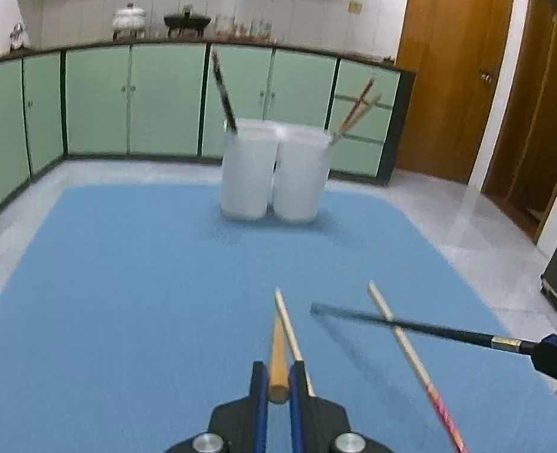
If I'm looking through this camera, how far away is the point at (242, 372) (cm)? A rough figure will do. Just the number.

28

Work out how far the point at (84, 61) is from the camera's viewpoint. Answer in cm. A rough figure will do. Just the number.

187

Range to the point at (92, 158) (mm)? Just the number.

2188

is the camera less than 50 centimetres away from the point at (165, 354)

Yes.

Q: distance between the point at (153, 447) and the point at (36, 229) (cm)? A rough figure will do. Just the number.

153

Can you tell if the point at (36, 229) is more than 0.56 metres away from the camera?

Yes.

